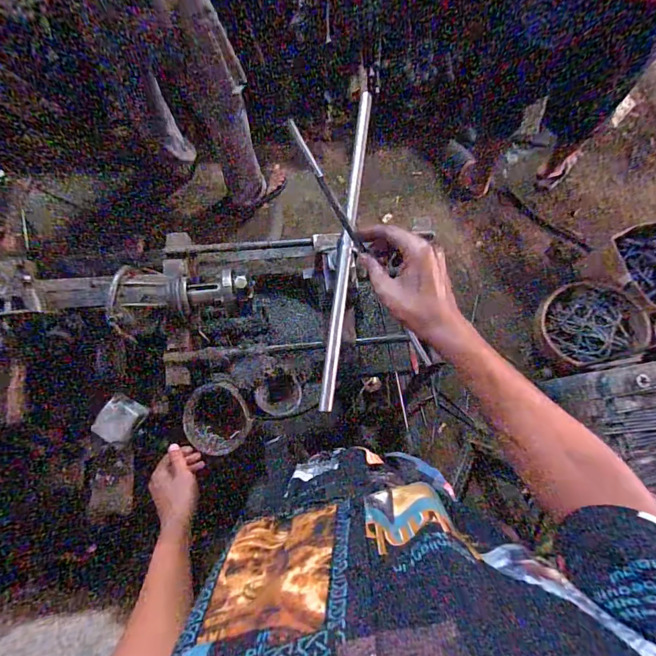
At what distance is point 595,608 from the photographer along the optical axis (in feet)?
0.87

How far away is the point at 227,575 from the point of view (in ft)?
1.05

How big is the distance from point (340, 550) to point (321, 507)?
8.8 centimetres

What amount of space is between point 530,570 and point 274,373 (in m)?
0.54

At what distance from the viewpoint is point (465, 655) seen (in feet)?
0.63

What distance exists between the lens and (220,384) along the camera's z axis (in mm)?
718

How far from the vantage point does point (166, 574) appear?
0.48 m

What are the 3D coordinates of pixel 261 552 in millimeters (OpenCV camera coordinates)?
(-57, 192, 338)

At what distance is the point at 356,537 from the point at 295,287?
0.52 m

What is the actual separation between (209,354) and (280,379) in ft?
0.45

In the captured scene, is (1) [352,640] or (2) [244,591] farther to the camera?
(2) [244,591]

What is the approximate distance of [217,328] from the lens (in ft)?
2.37

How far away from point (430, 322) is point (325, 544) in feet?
0.73

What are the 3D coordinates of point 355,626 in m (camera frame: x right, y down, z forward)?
(0.015, 0.168, 0.224)

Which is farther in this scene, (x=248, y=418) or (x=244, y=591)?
(x=248, y=418)

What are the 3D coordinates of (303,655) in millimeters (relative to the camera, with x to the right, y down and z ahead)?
(-14, 176, 213)

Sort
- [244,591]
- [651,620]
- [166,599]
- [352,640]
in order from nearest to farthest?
[352,640], [651,620], [244,591], [166,599]

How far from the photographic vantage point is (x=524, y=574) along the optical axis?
0.893ft

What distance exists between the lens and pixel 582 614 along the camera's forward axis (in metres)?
0.23

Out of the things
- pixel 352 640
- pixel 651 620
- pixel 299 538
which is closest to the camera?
pixel 352 640

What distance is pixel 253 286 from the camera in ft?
2.44

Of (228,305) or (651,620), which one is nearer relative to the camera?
(651,620)
